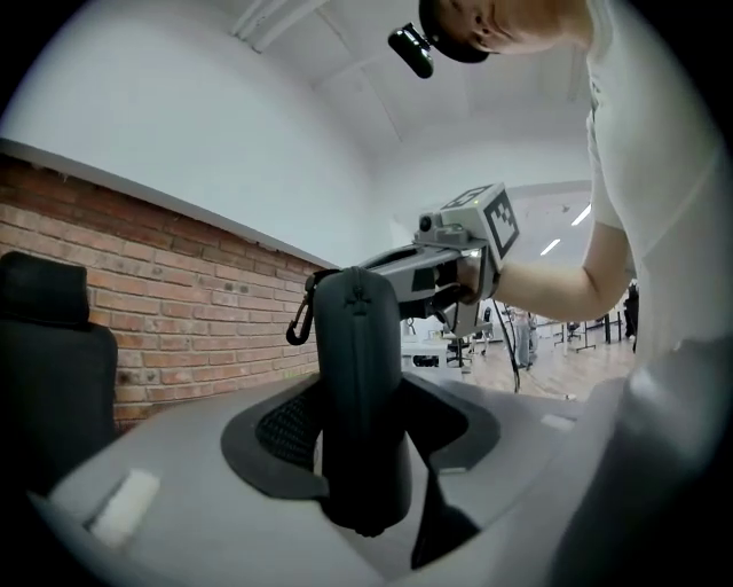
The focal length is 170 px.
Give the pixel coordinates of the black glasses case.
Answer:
(359, 377)

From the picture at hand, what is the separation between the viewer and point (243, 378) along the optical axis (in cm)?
60.1

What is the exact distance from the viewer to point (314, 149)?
39.57 inches

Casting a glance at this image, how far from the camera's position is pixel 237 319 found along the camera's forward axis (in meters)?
0.63

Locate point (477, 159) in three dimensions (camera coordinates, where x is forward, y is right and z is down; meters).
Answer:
(1.423, 1.253, -1.429)

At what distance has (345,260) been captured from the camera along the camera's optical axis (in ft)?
3.92

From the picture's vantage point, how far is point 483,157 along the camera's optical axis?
54.68 inches

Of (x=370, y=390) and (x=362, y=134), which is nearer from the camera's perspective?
(x=370, y=390)

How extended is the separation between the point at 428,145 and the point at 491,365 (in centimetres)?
412.7

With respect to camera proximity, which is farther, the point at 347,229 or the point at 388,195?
the point at 388,195

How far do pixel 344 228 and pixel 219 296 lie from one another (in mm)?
926

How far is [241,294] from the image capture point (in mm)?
661

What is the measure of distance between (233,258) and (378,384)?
82.0 cm

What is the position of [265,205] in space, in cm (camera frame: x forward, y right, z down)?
(66.1, -43.1, -37.2)

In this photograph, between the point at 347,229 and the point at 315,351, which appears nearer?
the point at 315,351

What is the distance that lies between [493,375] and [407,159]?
12.026ft

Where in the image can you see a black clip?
[300, 321]

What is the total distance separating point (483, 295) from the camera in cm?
14.5

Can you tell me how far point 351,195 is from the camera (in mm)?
1405
